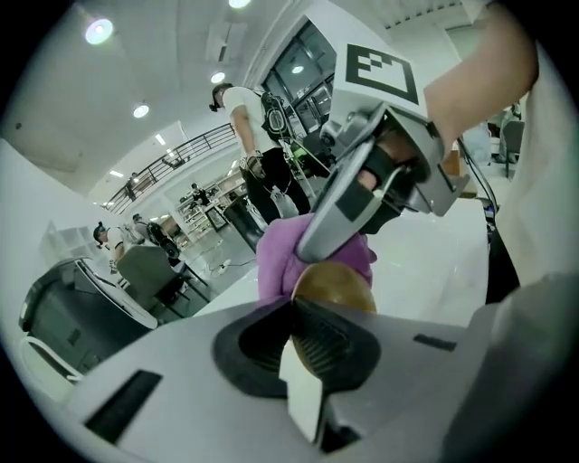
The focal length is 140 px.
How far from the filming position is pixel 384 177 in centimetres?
7.7

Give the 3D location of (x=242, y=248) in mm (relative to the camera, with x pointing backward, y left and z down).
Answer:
(-1780, 659, 255)

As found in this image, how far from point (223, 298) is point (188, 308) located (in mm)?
1375

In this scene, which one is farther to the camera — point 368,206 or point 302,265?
point 302,265

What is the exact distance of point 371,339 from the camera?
0.046 m

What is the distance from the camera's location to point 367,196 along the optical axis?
0.076 meters

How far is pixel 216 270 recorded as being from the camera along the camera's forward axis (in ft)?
5.075

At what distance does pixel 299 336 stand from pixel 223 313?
63mm

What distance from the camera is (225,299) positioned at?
27.8cm

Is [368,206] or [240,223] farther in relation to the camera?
[240,223]

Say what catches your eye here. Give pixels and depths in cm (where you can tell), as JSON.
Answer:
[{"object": "cloth", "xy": [279, 257], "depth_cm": 10.9}, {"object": "small golden-brown bowl", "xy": [332, 288]}]

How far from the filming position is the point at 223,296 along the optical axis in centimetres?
28.9

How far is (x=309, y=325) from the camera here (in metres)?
0.081

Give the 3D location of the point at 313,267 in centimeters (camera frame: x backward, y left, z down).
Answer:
(-12.0, -2.0, 3.4)

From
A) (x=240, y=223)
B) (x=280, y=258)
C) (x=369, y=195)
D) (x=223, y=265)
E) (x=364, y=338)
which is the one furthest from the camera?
(x=223, y=265)

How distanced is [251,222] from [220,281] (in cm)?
137.1

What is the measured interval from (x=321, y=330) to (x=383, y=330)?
0.036m

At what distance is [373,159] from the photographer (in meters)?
0.076
